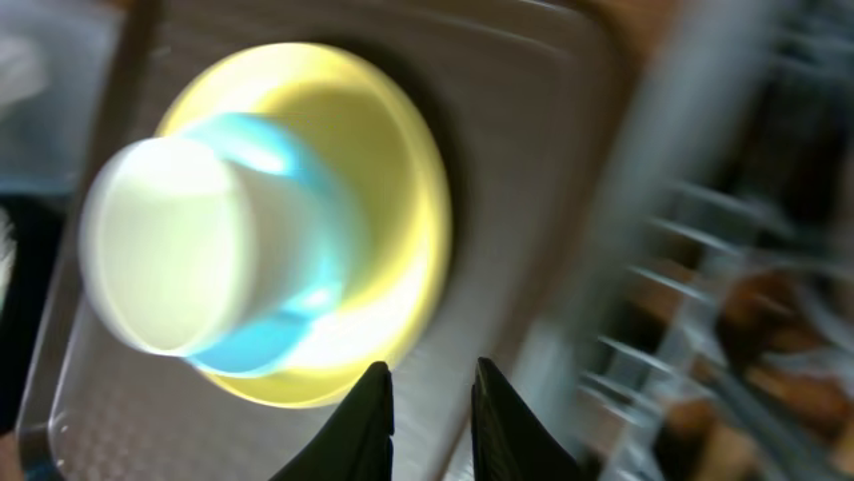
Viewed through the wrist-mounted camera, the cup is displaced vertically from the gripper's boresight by 1.4cm up.
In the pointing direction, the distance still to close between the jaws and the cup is 6.3cm.
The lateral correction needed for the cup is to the left.
